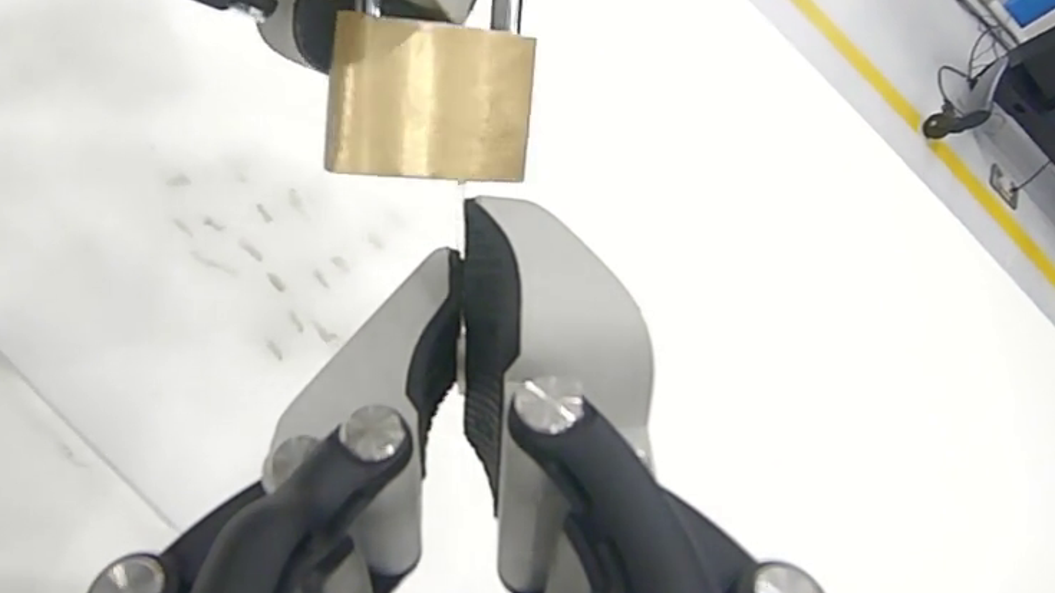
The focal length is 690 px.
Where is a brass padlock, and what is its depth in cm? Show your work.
Location: (431, 99)
Opposite edges: (337, 18), (516, 30)
Apparent span = sqrt((516 - 337)^2 + (30 - 18)^2) = 179 px
Physical span ≈ 3.7 cm
Distance from the camera = focal length * physical span / apparent span = 690 * 3.7 / 179 = 14.3 cm
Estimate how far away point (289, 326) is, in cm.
24.1
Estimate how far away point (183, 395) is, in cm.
22.0
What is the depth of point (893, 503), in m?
0.338
